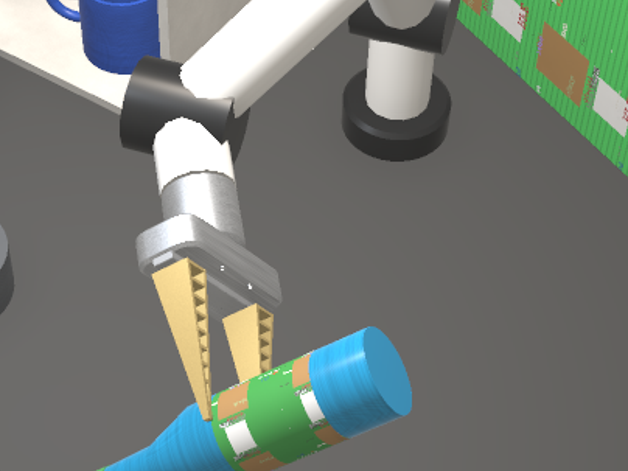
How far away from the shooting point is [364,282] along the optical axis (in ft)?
4.50

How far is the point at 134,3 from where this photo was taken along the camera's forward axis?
1442mm

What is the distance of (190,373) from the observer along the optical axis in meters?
1.09

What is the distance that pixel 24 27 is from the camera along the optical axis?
5.047ft

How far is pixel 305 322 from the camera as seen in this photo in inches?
52.96

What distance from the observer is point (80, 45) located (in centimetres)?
152.5

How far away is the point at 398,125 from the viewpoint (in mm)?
1438

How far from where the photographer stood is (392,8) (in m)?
1.28

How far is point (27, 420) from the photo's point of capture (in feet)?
4.19
